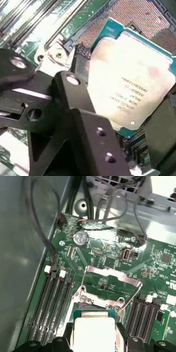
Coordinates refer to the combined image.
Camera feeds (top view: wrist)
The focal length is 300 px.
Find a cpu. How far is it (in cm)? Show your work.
Location: (133, 84)
Endpoints: (91, 57), (160, 102)
Size in the image = sqrt((160 - 91)^2 + (102 - 57)^2) = 82 px
Actual size ≈ 4.2 cm
Distance = focal length * actual size / size in the image = 300 * 4.2 / 82 = 15.4 cm
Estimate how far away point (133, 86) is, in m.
0.15
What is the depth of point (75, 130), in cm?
8.6
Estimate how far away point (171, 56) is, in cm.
14.7
